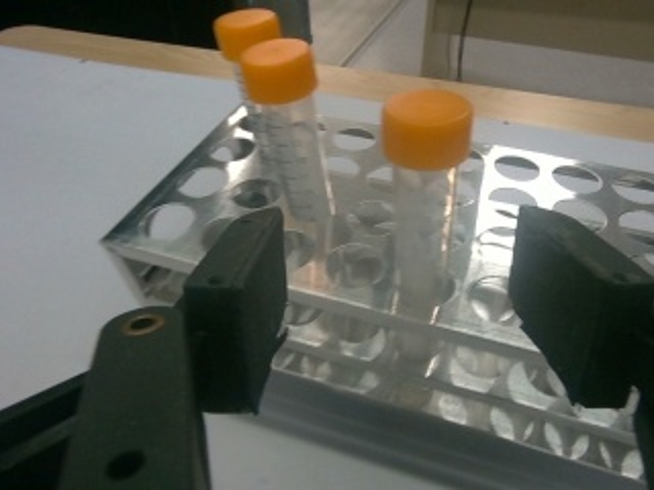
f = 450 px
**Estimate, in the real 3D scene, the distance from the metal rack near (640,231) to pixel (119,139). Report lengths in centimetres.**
About 34 cm apart.

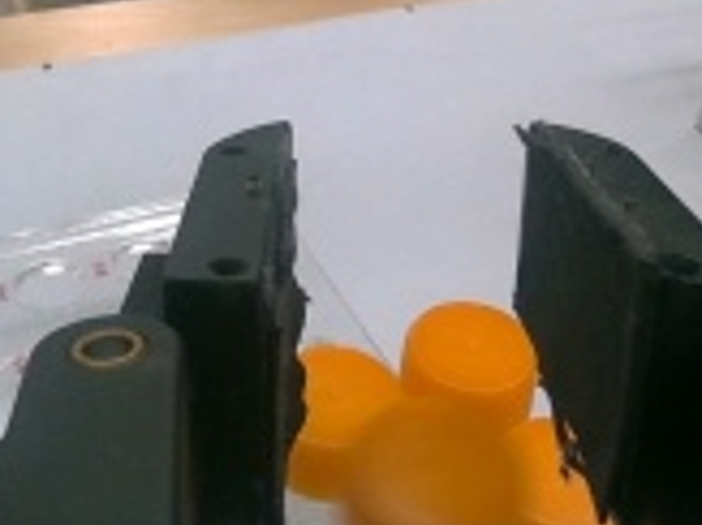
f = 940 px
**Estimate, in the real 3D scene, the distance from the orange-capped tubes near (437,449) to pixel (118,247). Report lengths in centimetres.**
About 13 cm apart.

